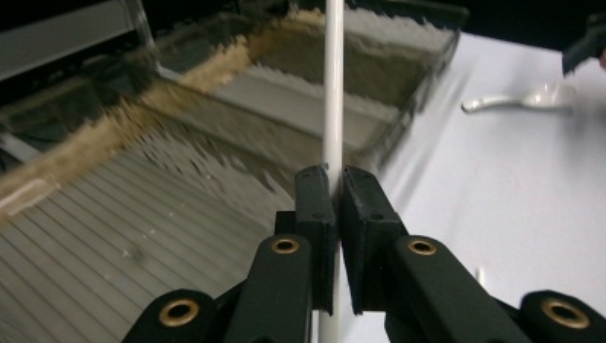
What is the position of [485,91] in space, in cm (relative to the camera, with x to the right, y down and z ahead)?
(23.9, -10.5, 43.1)

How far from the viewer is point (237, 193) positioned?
0.262 meters

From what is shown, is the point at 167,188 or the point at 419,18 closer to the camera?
the point at 167,188

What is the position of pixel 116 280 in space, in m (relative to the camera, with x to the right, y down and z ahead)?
(-0.133, 0.078, 0.233)

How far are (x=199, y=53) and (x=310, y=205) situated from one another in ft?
1.250

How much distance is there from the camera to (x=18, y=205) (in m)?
0.273

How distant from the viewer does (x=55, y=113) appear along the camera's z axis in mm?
278

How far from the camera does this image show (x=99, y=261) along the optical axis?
243 millimetres

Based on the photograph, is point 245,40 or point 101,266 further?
point 245,40

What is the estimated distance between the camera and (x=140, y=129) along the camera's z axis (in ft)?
0.965

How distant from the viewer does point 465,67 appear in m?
0.476

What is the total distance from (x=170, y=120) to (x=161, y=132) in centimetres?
2.5

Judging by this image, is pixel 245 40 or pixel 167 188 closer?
pixel 167 188

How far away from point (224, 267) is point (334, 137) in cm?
16.5

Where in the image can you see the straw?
(331, 105)

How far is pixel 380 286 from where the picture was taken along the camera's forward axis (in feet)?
0.259

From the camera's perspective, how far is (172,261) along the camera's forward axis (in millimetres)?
245

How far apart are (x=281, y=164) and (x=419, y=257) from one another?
0.154m
